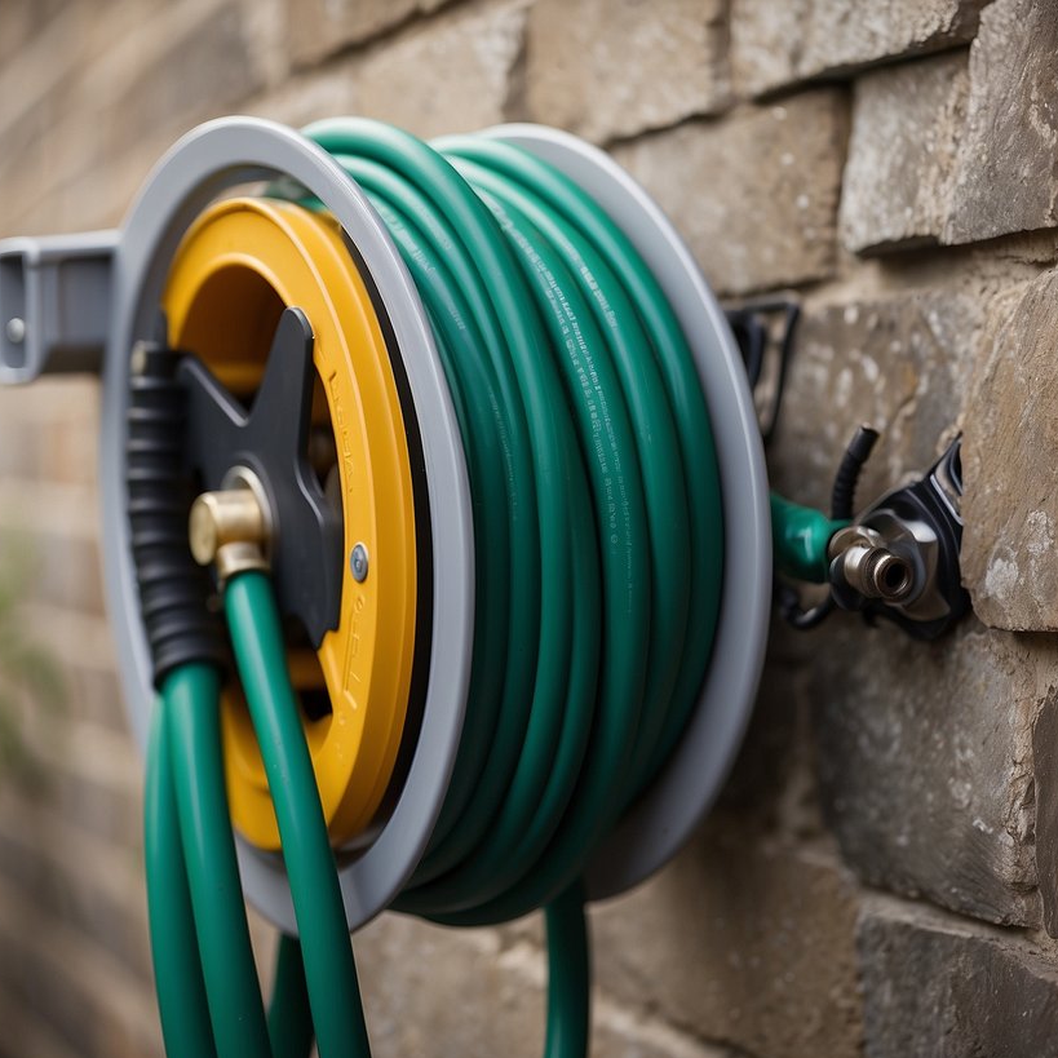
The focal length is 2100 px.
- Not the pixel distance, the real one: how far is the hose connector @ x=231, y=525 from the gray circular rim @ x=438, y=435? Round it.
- 5 in
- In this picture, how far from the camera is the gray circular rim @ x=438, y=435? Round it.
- 26 in
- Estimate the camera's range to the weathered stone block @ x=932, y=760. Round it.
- 28 in
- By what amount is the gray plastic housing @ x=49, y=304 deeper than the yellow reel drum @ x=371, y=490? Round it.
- 8 in
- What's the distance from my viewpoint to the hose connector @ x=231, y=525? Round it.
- 30 in
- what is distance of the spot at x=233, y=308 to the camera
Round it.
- 33 in
